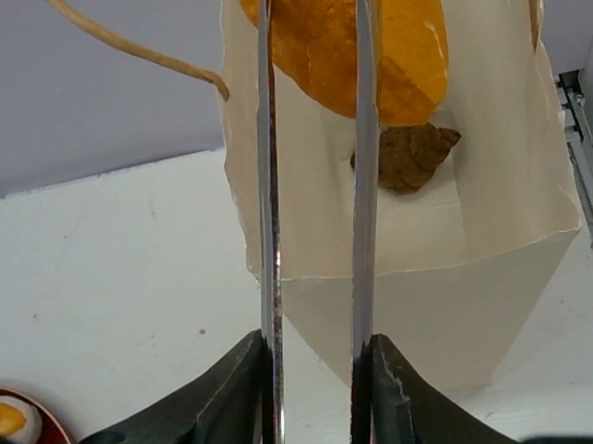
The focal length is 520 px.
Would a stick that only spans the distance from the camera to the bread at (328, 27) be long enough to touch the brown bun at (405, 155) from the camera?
No
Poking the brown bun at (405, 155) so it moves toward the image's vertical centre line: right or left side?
Right
